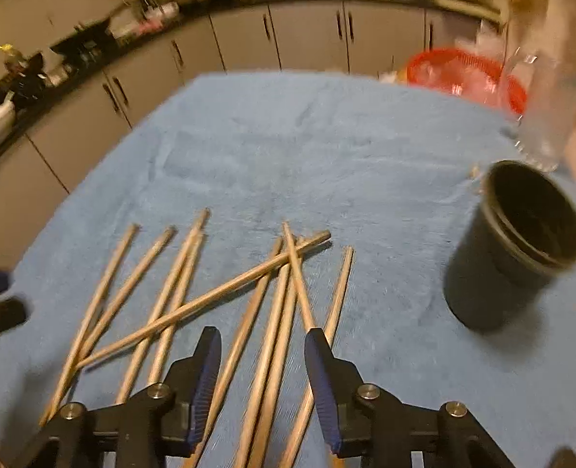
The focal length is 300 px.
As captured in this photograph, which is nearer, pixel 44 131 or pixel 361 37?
pixel 44 131

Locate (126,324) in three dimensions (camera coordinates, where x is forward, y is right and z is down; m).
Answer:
(0.211, -0.133, 0.074)

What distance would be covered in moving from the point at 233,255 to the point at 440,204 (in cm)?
19.9

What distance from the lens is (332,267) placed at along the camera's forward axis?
22.9 cm

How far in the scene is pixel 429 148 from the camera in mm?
313

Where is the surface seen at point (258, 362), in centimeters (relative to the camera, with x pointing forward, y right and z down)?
(18.7, -1.9, 8.6)

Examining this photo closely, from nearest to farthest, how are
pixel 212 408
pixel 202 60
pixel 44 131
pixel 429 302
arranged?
pixel 212 408 < pixel 429 302 < pixel 44 131 < pixel 202 60

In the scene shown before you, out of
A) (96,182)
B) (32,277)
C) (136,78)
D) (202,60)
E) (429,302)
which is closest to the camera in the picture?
(429,302)

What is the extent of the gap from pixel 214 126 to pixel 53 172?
81.8cm

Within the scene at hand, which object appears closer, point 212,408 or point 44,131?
point 212,408

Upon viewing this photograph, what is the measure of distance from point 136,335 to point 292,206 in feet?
0.571

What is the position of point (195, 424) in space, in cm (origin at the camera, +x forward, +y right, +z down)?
(6.6, -2.4, 5.2)

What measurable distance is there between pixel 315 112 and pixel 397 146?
0.410 feet

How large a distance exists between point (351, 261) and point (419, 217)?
81mm

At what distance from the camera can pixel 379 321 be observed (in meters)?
0.197

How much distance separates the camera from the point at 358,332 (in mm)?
194

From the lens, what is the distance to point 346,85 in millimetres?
430

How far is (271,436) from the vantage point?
15.4cm

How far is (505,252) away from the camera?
113mm

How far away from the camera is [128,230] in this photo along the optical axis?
27.8 cm

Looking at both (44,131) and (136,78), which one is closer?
(44,131)

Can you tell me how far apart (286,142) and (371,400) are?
0.308 m

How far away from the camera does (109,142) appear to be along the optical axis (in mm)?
986
